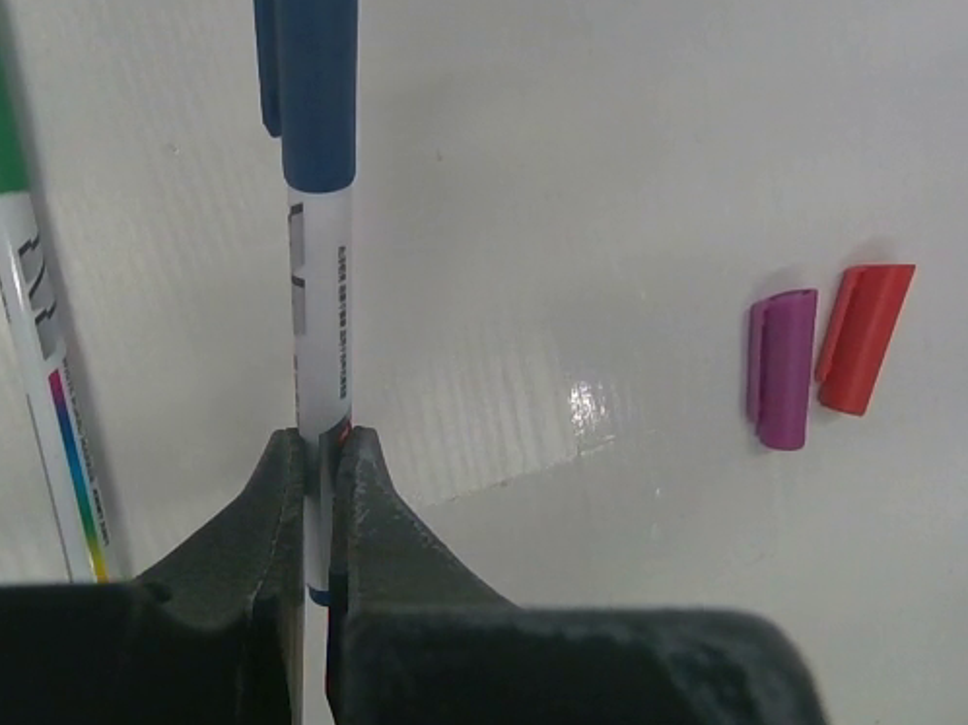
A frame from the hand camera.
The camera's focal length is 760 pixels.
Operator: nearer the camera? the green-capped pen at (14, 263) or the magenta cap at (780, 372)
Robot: green-capped pen
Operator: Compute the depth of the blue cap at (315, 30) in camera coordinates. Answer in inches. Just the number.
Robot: 3.8
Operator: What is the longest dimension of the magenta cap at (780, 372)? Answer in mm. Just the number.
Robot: 41
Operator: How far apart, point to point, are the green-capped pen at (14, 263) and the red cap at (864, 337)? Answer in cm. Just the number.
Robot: 20.6
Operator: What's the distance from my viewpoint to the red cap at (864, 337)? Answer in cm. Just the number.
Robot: 19.5
